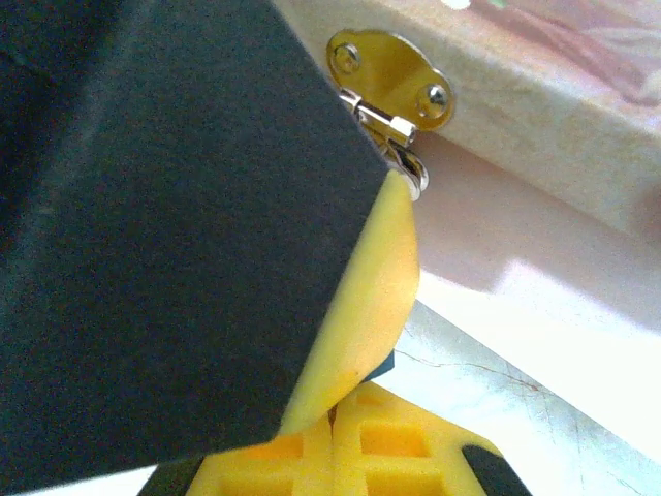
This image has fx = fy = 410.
<question>Which one is deeper in the image, the spot at (x=558, y=479) or the spot at (x=60, y=158)? Answer in a sentence.</question>
<answer>Of the two, the spot at (x=60, y=158) and the spot at (x=558, y=479), the farther is the spot at (x=558, y=479).</answer>
<question>Okay, the spot at (x=482, y=384) versus the spot at (x=386, y=221): which one's closer to the camera? Answer in a sentence.</question>
<answer>Weighing the spot at (x=482, y=384) against the spot at (x=386, y=221) for camera distance, the nearer is the spot at (x=386, y=221).</answer>
<question>How far into the scene is the spot at (x=277, y=194), counting from the camera? A rough figure will do. Answer in a sentence.</question>
<answer>The camera sees the spot at (x=277, y=194) at a depth of 4cm.</answer>
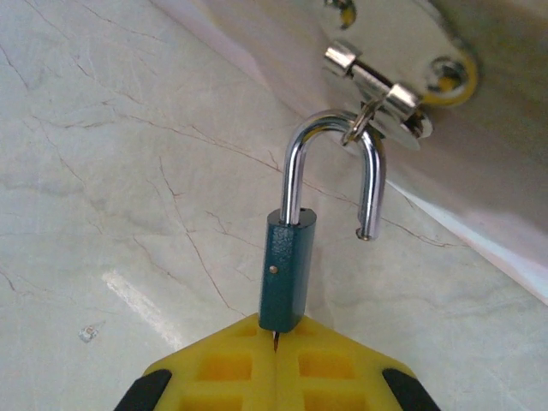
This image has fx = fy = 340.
<question>Which one is deeper in the image, the spot at (x=98, y=372) or the spot at (x=318, y=397)? Answer in a sentence.</question>
<answer>Of the two, the spot at (x=318, y=397) and the spot at (x=98, y=372), the farther is the spot at (x=98, y=372).</answer>
<question>Okay, the spot at (x=40, y=245) versus the spot at (x=281, y=220): which one's closer to the camera? Answer in a sentence.</question>
<answer>Weighing the spot at (x=40, y=245) against the spot at (x=281, y=220) for camera distance, the nearer is the spot at (x=281, y=220).</answer>
<question>How far into the scene is the spot at (x=390, y=126), counting from the camera? A rough figure will do. Answer in a sentence.</question>
<answer>The camera sees the spot at (x=390, y=126) at a depth of 6cm.</answer>
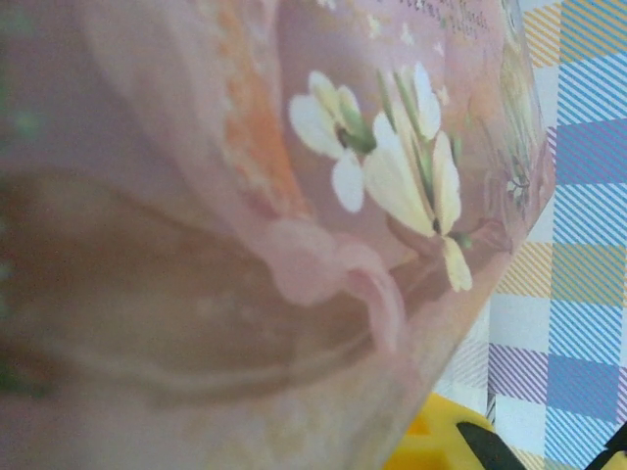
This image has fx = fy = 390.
<question>How far into the scene is the spot at (x=587, y=109), counting from the camera? A rough figure will do. Answer in a sentence.</question>
<answer>The camera sees the spot at (x=587, y=109) at a depth of 55cm.</answer>
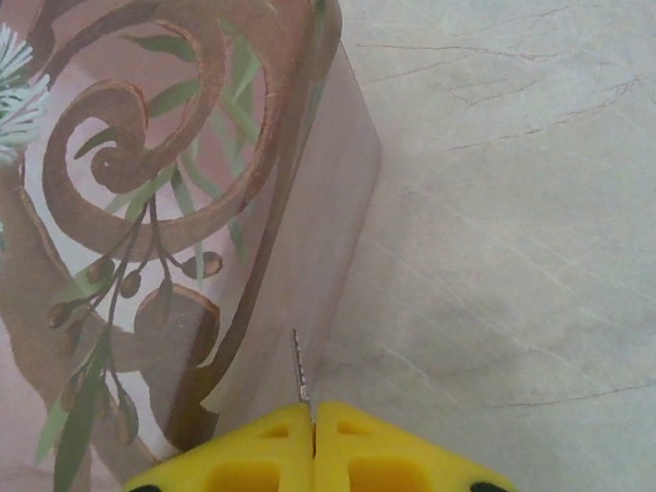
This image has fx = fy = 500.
<question>How far into the scene is the spot at (x=461, y=313), counting from the camera? A rough figure will do. Answer in a sentence.</question>
<answer>The camera sees the spot at (x=461, y=313) at a depth of 14cm.</answer>
